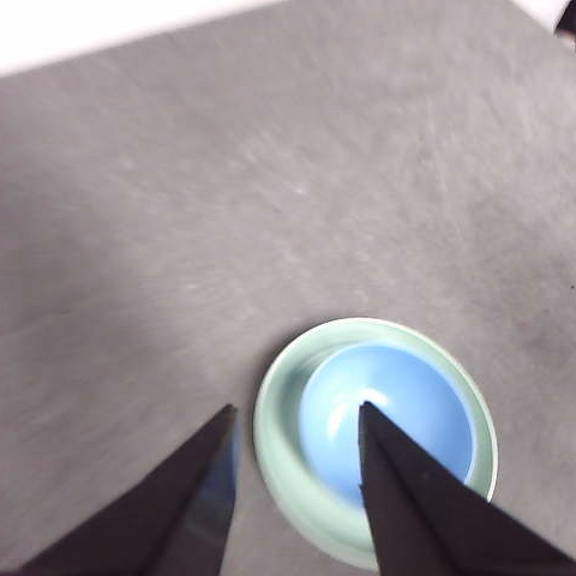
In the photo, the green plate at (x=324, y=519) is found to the right of the gripper.
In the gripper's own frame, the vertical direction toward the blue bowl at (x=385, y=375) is down.
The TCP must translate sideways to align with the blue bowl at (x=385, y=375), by 0.070 m to the right.
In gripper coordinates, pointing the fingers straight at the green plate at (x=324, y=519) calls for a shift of 0.017 m to the right and 0.235 m down.
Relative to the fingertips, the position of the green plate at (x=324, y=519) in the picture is lower.
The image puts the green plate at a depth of 0.410 m.
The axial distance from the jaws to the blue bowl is 0.298 m.
